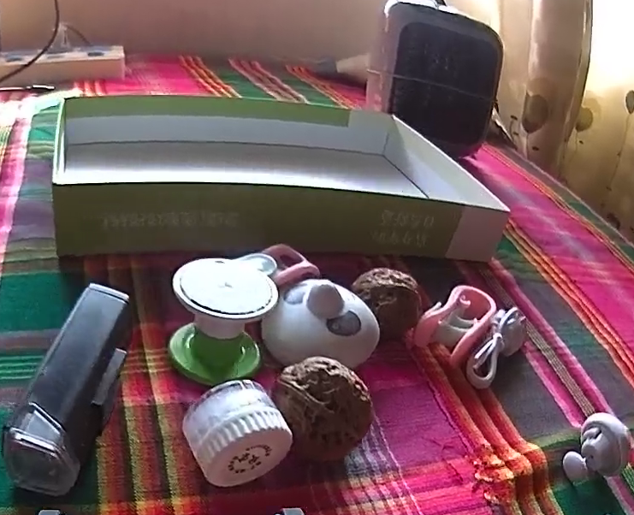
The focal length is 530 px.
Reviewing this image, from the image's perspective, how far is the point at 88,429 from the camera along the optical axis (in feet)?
0.414

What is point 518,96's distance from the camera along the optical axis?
633 mm

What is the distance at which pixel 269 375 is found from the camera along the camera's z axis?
18.3cm

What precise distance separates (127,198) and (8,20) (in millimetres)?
533

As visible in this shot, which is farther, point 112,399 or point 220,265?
point 220,265

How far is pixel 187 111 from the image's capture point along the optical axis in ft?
1.115

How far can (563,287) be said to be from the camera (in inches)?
12.55

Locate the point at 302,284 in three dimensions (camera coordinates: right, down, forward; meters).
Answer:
(-0.006, 0.010, 0.204)

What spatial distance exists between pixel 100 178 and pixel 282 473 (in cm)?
20.7

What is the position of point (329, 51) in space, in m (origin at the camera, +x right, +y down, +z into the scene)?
(0.034, -0.296, 0.723)

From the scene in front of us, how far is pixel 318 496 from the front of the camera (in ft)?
0.478

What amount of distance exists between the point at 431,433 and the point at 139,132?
0.263 m

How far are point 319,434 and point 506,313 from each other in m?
0.128

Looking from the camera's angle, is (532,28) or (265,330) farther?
(532,28)

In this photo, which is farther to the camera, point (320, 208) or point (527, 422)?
point (320, 208)

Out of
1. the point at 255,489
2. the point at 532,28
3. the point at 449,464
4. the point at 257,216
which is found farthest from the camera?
the point at 532,28

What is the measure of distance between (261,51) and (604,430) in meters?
0.641

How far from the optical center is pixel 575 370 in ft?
0.800

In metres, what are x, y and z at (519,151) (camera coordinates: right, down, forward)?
(0.256, -0.140, 0.620)

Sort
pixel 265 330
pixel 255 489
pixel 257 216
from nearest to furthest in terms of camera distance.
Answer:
pixel 255 489, pixel 265 330, pixel 257 216

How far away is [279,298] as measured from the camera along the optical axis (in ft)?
0.652

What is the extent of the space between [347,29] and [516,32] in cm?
23.4

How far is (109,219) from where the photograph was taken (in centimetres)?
20.9
